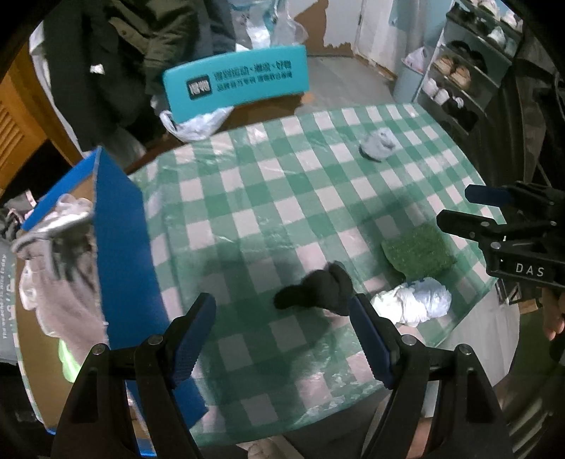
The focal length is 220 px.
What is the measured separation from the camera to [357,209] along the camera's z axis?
281 millimetres

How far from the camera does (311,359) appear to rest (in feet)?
0.643

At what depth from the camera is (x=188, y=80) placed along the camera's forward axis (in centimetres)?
33.7

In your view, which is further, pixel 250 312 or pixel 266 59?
pixel 266 59

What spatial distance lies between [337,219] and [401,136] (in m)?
0.242

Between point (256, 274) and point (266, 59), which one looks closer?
point (256, 274)

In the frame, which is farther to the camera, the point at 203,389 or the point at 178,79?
the point at 178,79

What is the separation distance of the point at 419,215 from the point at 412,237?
5.1 centimetres

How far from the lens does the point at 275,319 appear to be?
215 mm

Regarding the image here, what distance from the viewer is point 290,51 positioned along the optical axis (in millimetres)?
369

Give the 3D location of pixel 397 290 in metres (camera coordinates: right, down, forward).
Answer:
(0.122, 0.055, 0.201)

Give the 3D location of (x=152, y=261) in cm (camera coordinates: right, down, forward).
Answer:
(-15.6, 2.9, 22.8)

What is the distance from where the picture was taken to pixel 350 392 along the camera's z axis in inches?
6.66

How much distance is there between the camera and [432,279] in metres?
0.192

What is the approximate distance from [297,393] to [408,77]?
1.384 metres

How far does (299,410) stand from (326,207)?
0.800ft

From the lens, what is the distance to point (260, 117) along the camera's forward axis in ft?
1.652

